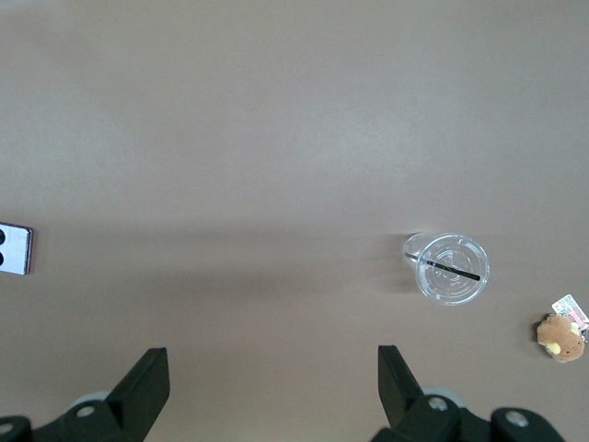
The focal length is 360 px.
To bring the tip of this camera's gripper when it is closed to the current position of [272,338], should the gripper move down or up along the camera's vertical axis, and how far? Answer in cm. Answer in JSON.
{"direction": "down", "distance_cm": 15.0}

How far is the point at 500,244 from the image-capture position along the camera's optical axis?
60.7 cm

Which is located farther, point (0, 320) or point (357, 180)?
point (0, 320)

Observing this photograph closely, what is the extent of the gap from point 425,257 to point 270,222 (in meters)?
0.265

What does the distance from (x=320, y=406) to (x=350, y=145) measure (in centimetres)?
47.7

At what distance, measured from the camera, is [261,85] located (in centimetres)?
59.2

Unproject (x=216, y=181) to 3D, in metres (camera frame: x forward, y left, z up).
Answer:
(0.614, 0.138, 0.070)

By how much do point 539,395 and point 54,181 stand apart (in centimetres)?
94.8

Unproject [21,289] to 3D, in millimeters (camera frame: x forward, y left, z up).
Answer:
(651, 508, -124)

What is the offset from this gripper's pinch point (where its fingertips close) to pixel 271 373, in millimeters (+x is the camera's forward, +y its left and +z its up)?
(489, 37, -218)

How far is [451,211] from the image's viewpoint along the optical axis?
0.604m

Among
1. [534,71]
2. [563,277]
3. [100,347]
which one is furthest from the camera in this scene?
[100,347]

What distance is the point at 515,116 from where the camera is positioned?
0.581 m

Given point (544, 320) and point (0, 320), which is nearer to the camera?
point (544, 320)

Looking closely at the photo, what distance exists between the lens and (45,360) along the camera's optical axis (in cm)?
66.7

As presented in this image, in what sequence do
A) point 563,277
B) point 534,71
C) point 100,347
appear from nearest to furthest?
point 534,71 < point 563,277 < point 100,347

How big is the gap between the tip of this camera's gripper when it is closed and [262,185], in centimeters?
46.7

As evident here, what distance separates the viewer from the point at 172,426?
675 millimetres

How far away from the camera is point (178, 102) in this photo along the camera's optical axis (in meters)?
0.601

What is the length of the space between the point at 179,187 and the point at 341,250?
0.304m

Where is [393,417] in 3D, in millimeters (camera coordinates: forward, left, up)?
(128, -35, -71)

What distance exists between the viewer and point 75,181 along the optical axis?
0.623 m

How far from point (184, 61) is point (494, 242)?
0.609 metres

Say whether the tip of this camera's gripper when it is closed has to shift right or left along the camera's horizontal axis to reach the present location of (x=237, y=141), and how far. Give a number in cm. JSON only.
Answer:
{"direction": "left", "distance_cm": 8.9}

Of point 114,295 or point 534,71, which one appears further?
point 114,295

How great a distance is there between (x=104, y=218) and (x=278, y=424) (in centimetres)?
49.4

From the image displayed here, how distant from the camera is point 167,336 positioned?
65.2 centimetres
